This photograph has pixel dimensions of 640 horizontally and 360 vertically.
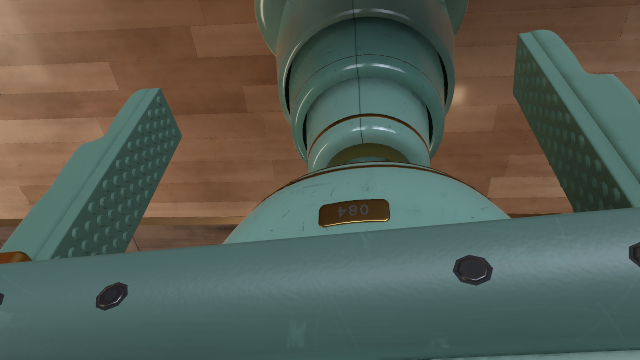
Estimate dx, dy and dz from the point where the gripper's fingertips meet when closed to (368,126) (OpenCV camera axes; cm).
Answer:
(5.9, -4.0, 45.2)

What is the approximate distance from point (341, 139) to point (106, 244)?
506 millimetres

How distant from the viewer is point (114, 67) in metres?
1.414

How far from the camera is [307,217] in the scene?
0.400 metres

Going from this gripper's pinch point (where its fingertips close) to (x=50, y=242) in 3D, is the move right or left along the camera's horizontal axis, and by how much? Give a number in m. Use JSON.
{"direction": "left", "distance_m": 0.063}

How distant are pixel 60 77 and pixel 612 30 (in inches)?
63.40

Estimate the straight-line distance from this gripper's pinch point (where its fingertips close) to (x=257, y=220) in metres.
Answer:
0.290

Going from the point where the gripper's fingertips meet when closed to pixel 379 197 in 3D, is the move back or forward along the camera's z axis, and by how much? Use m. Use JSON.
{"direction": "forward", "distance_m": 0.247}

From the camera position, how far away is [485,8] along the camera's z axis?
1239 mm

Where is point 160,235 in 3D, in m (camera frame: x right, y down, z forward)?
(-0.650, 0.226, 1.896)

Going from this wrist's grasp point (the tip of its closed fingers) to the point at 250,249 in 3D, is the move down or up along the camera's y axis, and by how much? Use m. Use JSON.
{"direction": "down", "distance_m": 0.039}

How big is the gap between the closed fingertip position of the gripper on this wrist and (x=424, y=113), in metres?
0.571

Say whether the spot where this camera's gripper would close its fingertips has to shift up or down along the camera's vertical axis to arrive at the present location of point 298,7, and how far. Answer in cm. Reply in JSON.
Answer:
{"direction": "up", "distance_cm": 28.0}

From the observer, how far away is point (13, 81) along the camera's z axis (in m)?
1.466

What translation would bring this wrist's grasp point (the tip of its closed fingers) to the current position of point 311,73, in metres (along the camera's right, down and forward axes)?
(-0.017, -0.133, 0.558)

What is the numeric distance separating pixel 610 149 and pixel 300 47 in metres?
0.720

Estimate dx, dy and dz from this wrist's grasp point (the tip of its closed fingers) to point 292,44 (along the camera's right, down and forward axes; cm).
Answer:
(-5.0, -19.8, 63.0)

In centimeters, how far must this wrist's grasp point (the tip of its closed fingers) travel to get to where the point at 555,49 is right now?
6.4

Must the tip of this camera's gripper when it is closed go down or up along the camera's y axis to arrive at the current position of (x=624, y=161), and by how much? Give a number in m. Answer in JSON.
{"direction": "down", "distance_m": 0.026}

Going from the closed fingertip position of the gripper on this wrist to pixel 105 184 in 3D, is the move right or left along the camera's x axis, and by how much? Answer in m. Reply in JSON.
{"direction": "left", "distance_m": 0.058}
